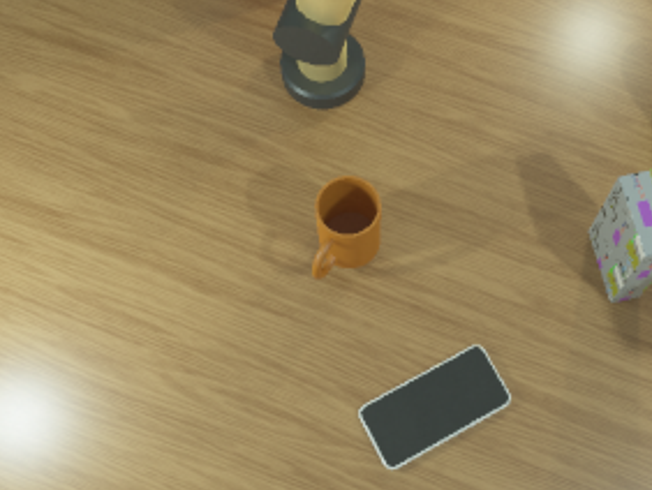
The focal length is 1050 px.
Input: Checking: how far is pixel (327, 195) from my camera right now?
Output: 1.141 metres
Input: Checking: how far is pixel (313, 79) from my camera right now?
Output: 1.240 metres
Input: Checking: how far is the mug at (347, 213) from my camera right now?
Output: 1.217 metres
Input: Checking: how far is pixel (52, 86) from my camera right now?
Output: 1.291 metres
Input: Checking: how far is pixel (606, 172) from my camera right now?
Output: 1.225 metres
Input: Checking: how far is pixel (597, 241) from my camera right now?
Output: 1.171 metres
